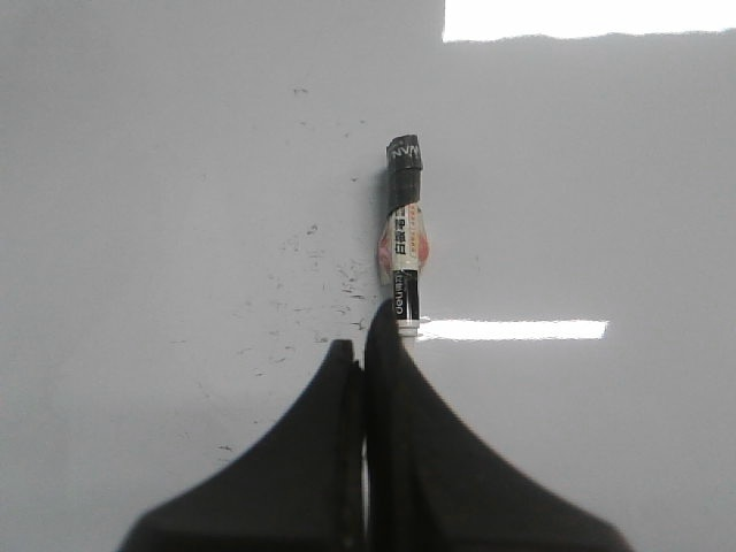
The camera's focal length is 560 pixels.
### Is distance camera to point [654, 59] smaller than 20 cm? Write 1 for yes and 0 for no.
0

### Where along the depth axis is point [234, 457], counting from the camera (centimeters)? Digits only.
32.0

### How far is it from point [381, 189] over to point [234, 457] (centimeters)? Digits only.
17.9

